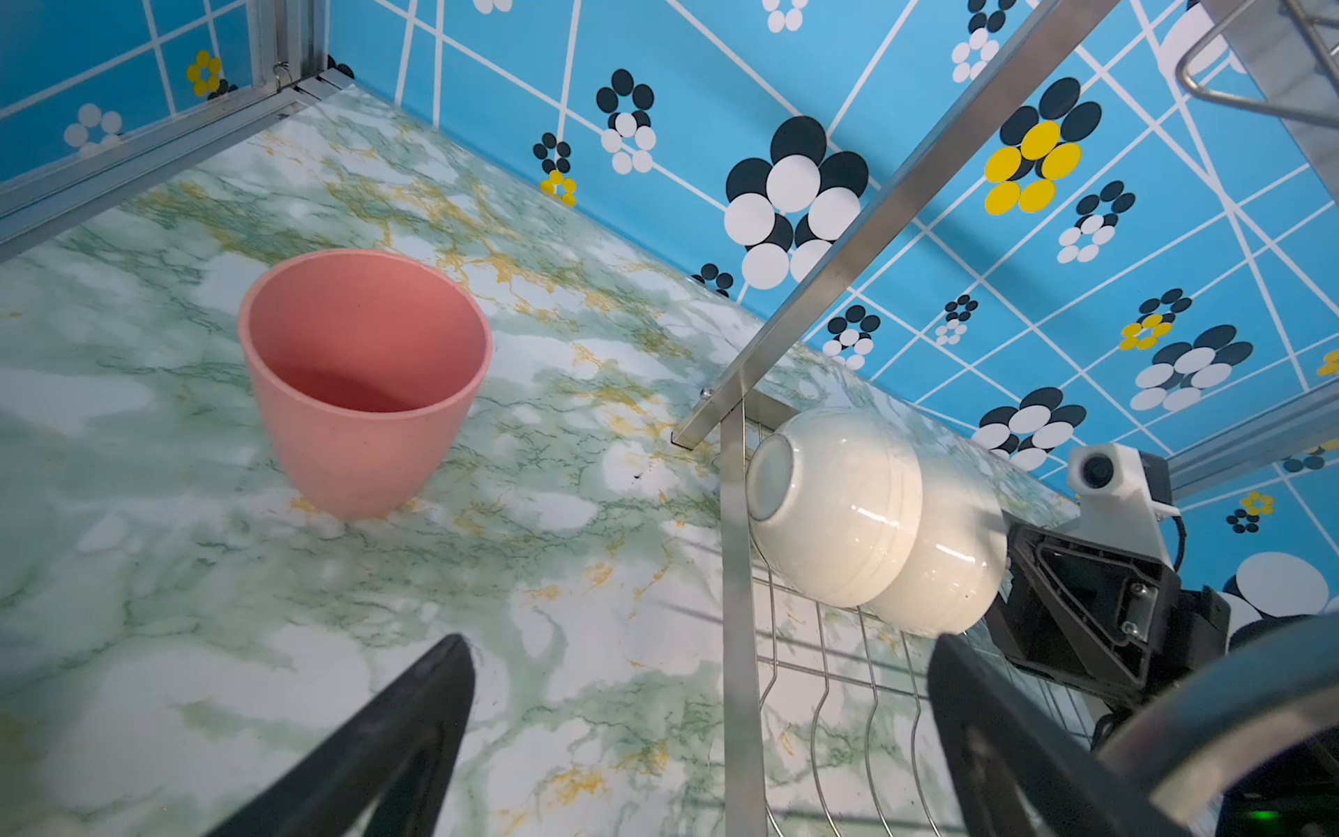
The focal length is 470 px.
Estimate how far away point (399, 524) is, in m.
0.24
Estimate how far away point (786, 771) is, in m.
0.28
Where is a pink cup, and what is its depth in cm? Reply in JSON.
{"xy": [365, 335], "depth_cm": 21.9}
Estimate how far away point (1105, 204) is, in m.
0.51
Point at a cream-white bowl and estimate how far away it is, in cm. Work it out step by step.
Position in the image: (834, 472)
Edge pixels: (749, 507), (920, 507)
Span in pixels = 920 − 749 = 171 px
Actual span ≈ 10.8 cm
Distance = focal length × actual span ÷ span in pixels = 470 × 10.8 ÷ 171 = 29.7 cm
